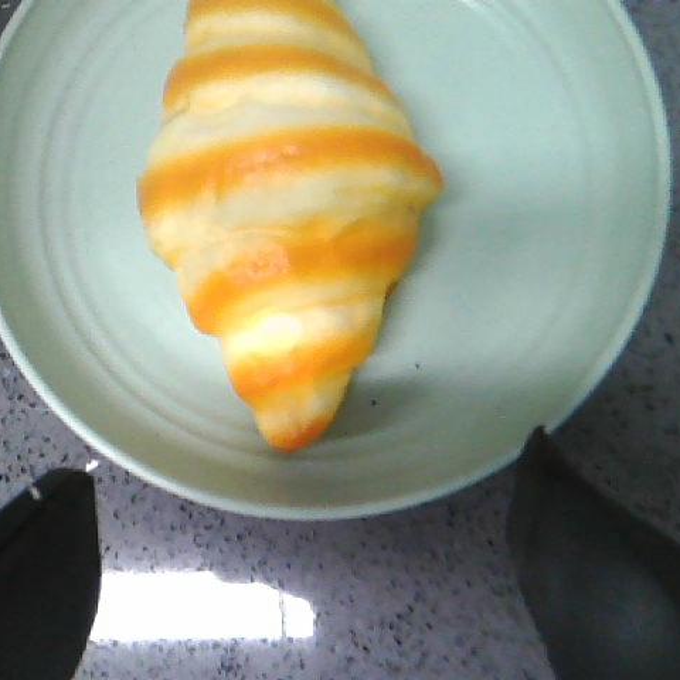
<question>What's the hand-relative offset to the plate seen at x=531, y=98?
Options: left by 71 mm, down by 60 mm, forward by 128 mm | right by 71 mm, up by 60 mm, forward by 128 mm | right by 71 mm, down by 60 mm, forward by 128 mm | left by 71 mm, up by 60 mm, forward by 128 mm</question>
<answer>right by 71 mm, up by 60 mm, forward by 128 mm</answer>
